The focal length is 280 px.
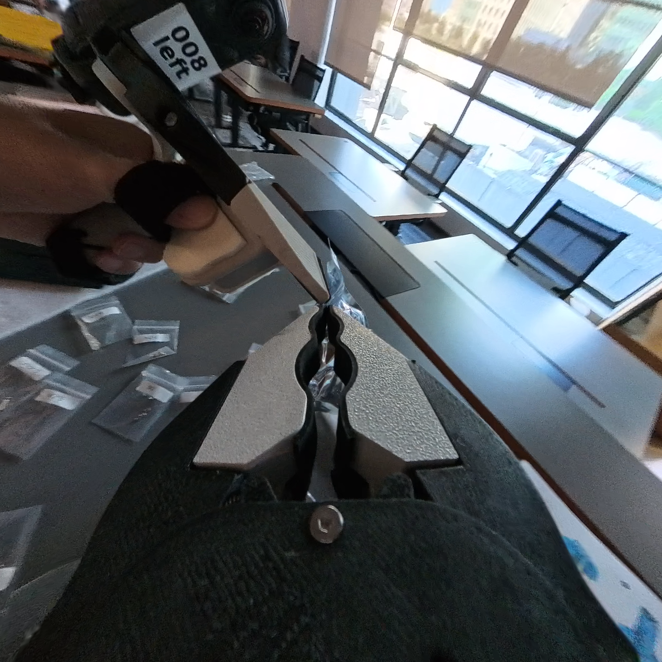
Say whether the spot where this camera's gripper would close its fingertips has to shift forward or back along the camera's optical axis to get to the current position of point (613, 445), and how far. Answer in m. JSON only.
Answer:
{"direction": "forward", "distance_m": 0.217}

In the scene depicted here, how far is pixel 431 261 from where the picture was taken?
4.694 ft

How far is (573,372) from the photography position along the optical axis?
1144 mm

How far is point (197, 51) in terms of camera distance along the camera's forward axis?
154 millimetres

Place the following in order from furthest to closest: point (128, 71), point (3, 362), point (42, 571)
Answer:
1. point (3, 362)
2. point (42, 571)
3. point (128, 71)

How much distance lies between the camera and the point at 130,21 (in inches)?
5.26

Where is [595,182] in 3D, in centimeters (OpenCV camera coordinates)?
(229.5, -128.6, 241.2)

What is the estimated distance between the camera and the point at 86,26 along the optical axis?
0.13 m

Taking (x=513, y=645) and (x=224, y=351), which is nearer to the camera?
(x=513, y=645)

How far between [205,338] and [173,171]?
206mm

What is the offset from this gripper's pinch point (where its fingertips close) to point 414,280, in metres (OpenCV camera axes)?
(0.152, -0.078, 0.347)

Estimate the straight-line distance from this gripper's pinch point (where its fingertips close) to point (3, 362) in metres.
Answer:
0.29

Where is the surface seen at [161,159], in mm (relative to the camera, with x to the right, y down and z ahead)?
(-87, -88, 143)

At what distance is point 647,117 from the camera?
6.881 ft

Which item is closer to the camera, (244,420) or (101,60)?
(244,420)

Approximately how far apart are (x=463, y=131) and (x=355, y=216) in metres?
3.51

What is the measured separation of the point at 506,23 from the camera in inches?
100.87

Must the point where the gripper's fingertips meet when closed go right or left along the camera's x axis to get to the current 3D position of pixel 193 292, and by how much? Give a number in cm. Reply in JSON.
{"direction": "left", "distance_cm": 16.6}

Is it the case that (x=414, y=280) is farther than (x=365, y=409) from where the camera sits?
Yes

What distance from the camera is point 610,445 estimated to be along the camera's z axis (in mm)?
370

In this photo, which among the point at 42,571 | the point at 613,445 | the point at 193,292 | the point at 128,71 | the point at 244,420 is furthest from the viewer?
the point at 613,445

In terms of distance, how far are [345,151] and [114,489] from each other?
2538 millimetres

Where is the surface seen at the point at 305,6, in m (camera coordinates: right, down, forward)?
(-0.364, -4.602, 3.937)

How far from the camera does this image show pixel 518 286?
153.5cm

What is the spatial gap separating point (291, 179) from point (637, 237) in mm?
3158

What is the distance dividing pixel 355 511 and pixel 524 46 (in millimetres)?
3992

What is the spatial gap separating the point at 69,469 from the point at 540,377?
1.814ft
